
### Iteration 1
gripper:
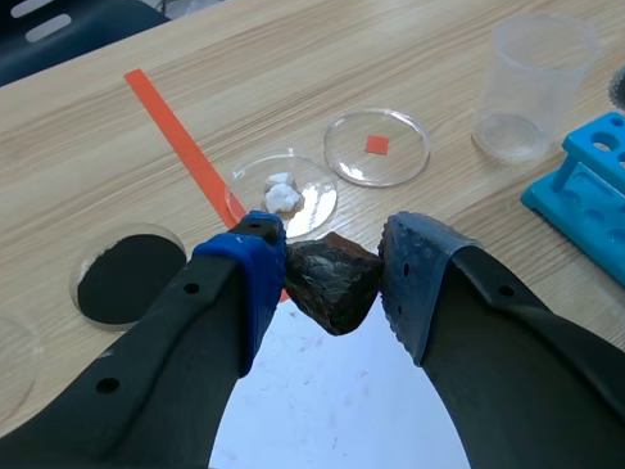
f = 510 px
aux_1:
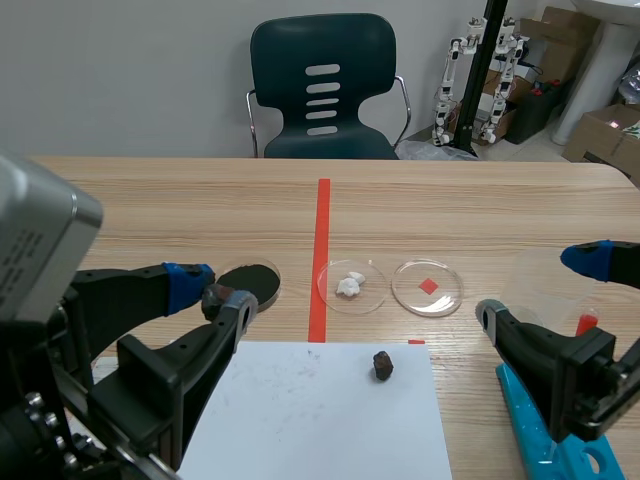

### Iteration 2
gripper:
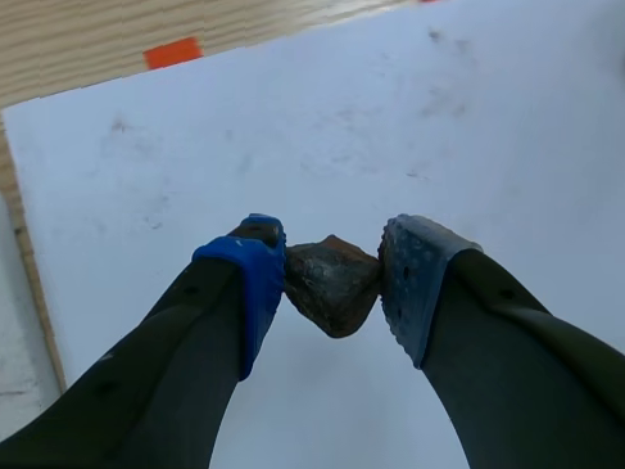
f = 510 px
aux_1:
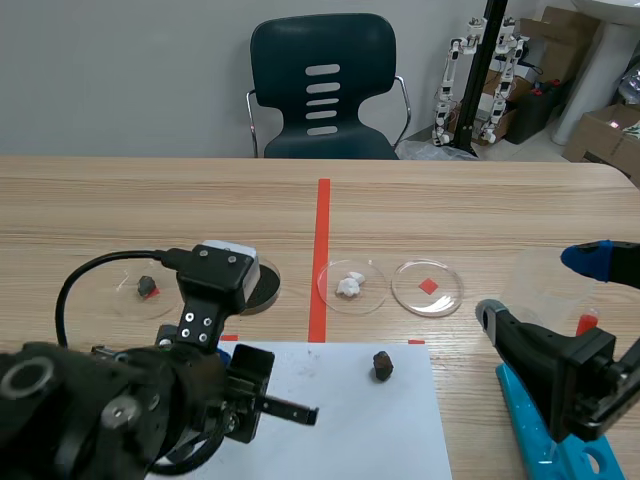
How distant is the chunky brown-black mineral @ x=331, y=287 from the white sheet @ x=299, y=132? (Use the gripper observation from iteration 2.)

7.0 centimetres or so.

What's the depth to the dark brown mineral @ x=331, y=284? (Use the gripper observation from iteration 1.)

I'd say 13.4 centimetres.

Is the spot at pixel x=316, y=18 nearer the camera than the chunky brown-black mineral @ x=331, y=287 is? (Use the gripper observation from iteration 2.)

no

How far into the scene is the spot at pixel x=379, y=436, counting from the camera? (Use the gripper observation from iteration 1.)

30.4 centimetres.

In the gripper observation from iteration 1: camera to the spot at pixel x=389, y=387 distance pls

Its depth is about 32.2 centimetres.

